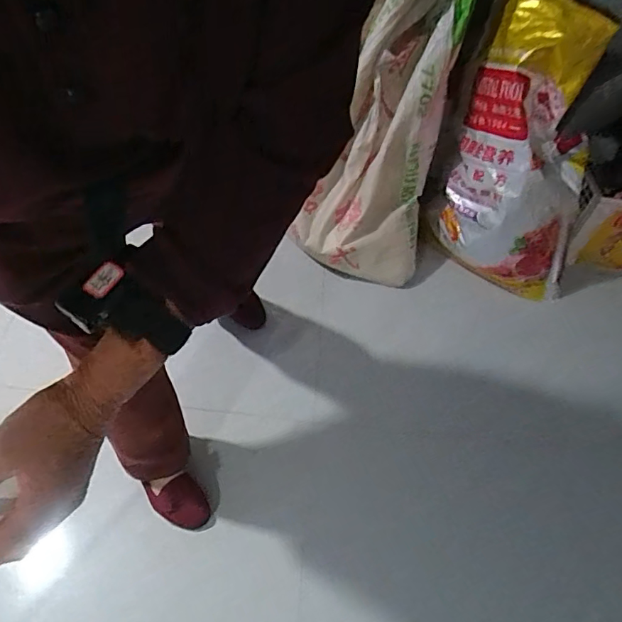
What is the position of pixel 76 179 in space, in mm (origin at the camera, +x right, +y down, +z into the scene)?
(-134, -75, 276)

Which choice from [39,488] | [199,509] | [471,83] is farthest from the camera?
[471,83]

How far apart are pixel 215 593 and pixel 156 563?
132mm

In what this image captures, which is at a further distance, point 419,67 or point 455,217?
point 455,217

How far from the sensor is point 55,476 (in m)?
0.292

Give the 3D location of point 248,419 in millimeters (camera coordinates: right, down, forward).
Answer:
(-143, 245, 1094)

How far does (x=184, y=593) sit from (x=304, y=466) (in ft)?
1.095

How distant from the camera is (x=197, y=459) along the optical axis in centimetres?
102.8

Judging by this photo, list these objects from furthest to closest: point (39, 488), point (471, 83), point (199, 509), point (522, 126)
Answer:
point (471, 83)
point (522, 126)
point (199, 509)
point (39, 488)

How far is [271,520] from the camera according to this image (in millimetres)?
993

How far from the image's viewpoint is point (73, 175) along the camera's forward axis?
0.891 feet

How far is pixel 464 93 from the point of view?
1.285 metres

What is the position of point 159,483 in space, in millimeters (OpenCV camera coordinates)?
(-297, 337, 936)

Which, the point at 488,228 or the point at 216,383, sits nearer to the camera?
the point at 216,383

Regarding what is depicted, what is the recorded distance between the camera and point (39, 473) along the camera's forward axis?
289 millimetres

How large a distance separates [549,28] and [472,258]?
1.772ft

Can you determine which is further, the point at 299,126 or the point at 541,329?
the point at 541,329

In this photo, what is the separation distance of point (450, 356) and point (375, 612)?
25.99 inches

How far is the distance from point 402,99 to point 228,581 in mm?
1131

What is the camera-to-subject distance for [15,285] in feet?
1.609

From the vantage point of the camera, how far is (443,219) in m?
1.349

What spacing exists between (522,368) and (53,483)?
1.165 meters

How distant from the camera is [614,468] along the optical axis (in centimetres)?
107.9
